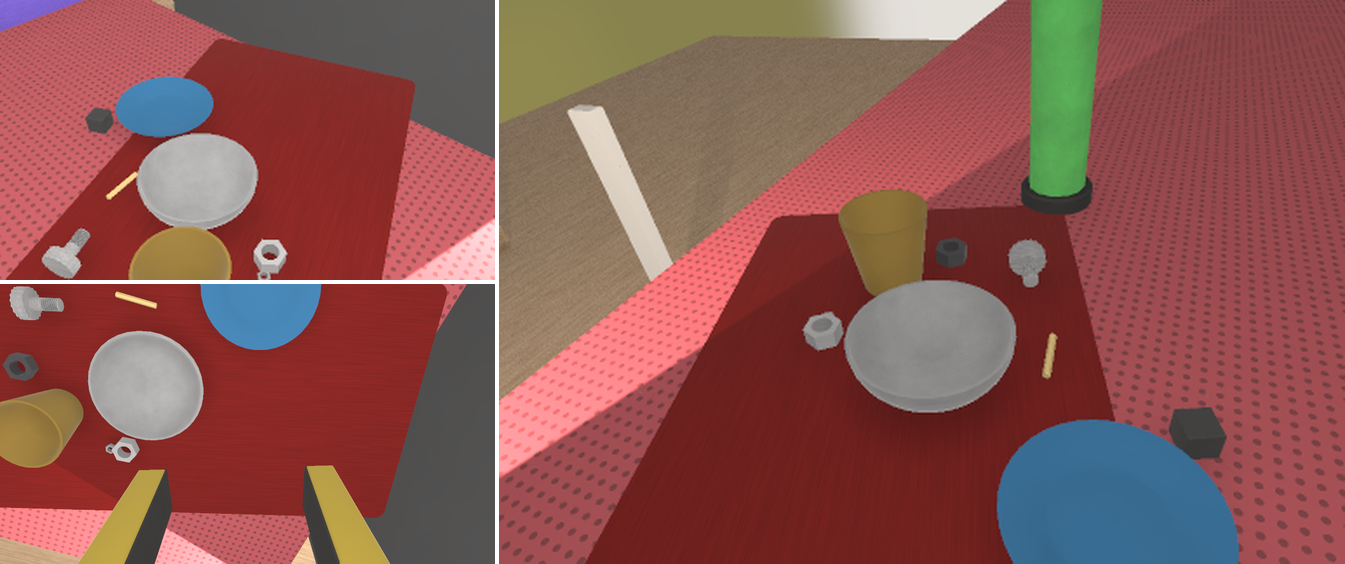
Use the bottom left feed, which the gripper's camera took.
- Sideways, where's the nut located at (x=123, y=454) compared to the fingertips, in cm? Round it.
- 18 cm to the left or so.
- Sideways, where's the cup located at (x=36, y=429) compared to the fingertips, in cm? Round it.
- 29 cm to the left or so.
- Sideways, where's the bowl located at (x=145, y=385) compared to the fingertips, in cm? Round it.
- 14 cm to the left or so.
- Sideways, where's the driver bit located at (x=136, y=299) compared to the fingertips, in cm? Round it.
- 13 cm to the left or so.
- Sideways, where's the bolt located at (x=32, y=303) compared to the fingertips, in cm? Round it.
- 25 cm to the left or so.
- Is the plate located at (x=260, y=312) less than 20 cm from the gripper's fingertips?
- Nope
